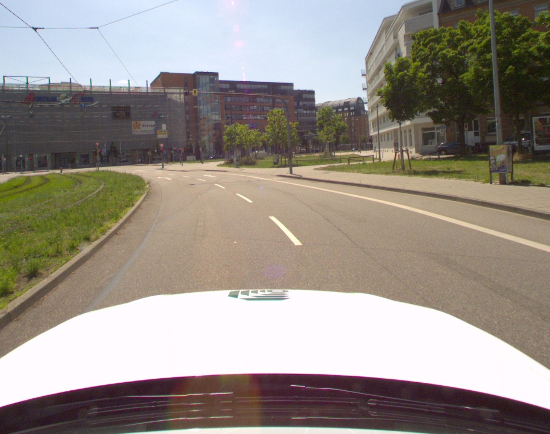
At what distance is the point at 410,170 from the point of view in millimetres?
20291

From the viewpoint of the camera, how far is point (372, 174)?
66.9 feet

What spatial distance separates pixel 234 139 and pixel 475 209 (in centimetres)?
4407

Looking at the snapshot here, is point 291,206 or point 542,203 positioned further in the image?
point 291,206

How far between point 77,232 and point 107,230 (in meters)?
0.80

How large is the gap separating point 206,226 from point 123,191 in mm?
9631

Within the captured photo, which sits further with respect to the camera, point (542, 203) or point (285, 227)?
point (542, 203)

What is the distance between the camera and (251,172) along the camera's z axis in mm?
32768

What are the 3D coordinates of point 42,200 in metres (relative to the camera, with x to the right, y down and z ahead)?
(-9.30, -0.63, 14.31)

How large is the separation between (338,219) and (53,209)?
8.75m

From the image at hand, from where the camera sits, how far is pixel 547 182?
11.5 m

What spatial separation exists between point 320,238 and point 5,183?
2936 centimetres

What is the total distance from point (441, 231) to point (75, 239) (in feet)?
22.1

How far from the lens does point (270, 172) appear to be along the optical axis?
101ft

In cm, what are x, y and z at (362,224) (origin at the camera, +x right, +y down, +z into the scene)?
(179, 12, 793)

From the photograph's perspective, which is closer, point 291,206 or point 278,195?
point 291,206

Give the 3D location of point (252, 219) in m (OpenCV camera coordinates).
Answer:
(-0.55, 0.02, 8.94)

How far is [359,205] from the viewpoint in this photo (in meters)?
10.6

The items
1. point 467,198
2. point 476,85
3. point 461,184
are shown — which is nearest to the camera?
point 467,198

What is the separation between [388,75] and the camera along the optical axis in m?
19.0

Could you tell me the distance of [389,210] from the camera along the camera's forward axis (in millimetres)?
9628

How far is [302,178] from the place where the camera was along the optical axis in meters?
22.2

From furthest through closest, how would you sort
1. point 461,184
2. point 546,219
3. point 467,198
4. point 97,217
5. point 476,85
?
point 476,85, point 461,184, point 467,198, point 97,217, point 546,219
